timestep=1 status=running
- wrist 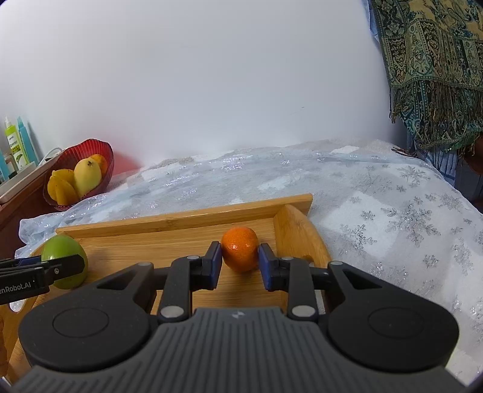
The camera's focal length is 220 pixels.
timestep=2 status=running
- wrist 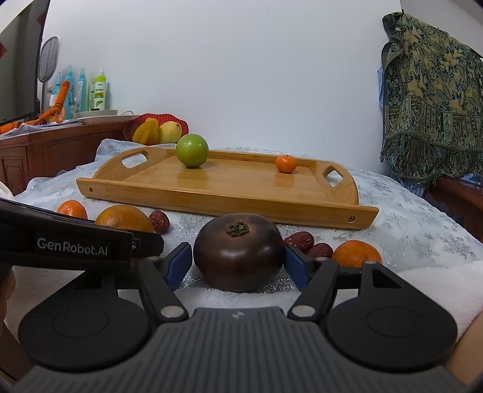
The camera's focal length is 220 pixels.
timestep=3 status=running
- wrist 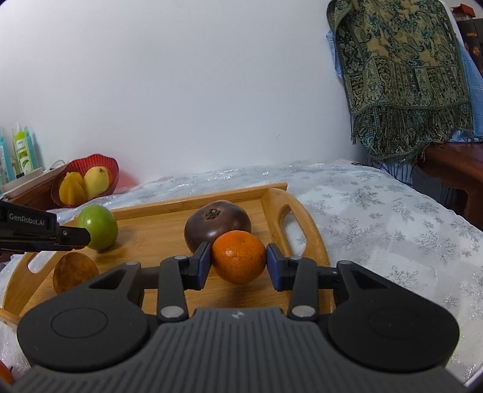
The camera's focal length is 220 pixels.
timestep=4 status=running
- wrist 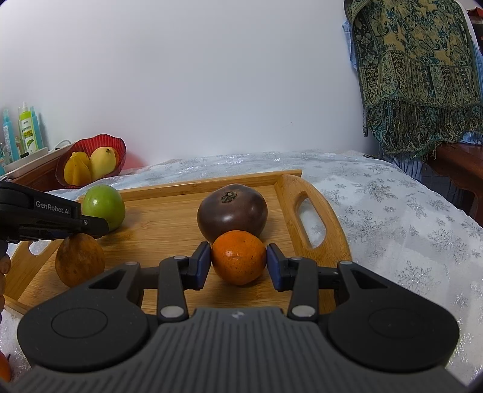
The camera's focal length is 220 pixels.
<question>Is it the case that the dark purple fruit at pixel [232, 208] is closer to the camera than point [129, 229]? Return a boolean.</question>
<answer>True</answer>
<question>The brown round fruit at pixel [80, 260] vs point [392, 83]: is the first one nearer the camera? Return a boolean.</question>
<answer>True</answer>
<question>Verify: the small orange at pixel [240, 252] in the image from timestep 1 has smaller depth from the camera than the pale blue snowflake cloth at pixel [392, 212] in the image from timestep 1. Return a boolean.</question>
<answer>True</answer>
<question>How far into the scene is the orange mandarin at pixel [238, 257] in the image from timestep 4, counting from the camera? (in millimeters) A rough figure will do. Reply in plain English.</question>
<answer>The range from the camera to the orange mandarin at pixel [238, 257] in the image from timestep 4 is 130 mm.</answer>
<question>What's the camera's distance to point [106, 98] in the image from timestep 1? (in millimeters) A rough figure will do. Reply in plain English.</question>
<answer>The estimated depth of point [106, 98] in the image from timestep 1 from the camera is 501 mm.</answer>
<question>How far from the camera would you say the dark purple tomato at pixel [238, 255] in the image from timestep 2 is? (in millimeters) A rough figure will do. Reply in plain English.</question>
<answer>From where the picture was taken, the dark purple tomato at pixel [238, 255] in the image from timestep 2 is about 119 mm away.</answer>
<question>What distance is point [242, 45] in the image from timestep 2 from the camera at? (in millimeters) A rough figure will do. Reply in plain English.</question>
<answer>Point [242, 45] in the image from timestep 2 has a depth from the camera of 692 mm.</answer>
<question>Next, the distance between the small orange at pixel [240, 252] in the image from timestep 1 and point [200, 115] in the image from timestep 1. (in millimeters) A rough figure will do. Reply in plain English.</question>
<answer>Taking depth into account, the small orange at pixel [240, 252] in the image from timestep 1 and point [200, 115] in the image from timestep 1 are 454 mm apart.</answer>
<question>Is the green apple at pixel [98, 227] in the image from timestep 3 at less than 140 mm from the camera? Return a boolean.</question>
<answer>False</answer>
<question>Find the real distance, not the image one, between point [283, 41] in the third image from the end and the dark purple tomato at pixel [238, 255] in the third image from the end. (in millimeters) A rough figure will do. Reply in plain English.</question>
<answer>Measured point to point, point [283, 41] in the third image from the end and the dark purple tomato at pixel [238, 255] in the third image from the end are 814 mm apart.</answer>
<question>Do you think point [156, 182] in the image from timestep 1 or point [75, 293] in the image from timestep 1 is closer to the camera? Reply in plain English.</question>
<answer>When point [156, 182] in the image from timestep 1 and point [75, 293] in the image from timestep 1 are compared by distance to the camera, the closer is point [75, 293] in the image from timestep 1.</answer>
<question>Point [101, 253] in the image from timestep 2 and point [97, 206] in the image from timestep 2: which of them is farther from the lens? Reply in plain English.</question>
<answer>From the camera's viewpoint, the farther of point [101, 253] in the image from timestep 2 and point [97, 206] in the image from timestep 2 is point [97, 206] in the image from timestep 2.</answer>
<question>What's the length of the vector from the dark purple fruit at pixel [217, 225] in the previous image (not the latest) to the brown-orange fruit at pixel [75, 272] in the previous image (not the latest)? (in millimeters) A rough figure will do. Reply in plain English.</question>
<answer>The brown-orange fruit at pixel [75, 272] in the previous image (not the latest) lies at a distance from the dark purple fruit at pixel [217, 225] in the previous image (not the latest) of about 140 mm.</answer>
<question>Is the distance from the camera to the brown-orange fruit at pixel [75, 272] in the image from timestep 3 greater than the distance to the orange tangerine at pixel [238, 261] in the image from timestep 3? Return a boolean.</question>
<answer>True</answer>
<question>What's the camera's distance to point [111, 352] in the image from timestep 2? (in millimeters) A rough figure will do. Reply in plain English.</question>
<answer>In camera coordinates, point [111, 352] in the image from timestep 2 has a depth of 36 mm.</answer>
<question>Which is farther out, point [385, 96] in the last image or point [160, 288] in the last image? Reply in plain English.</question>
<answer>Out of point [385, 96] in the last image and point [160, 288] in the last image, the one further from the camera is point [385, 96] in the last image.</answer>
